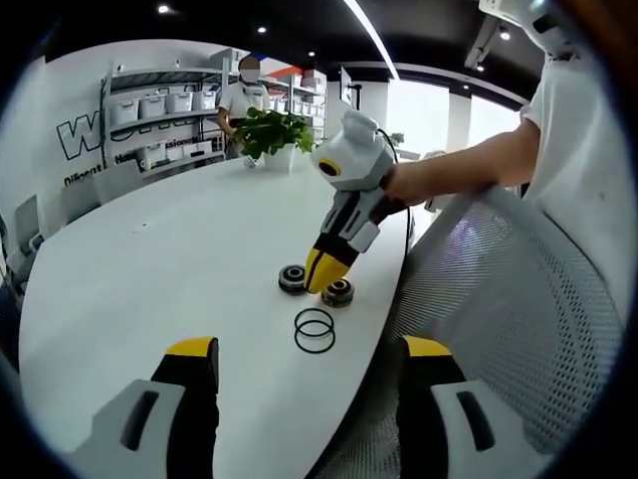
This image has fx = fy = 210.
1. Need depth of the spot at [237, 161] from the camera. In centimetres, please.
About 120.7cm.
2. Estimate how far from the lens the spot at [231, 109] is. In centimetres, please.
About 138.4cm.
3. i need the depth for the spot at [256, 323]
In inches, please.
About 8.8in.
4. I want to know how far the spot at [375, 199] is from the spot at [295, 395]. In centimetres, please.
About 20.5cm.
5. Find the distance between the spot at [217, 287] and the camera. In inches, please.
About 10.6in.
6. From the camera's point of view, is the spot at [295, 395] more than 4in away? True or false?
True.
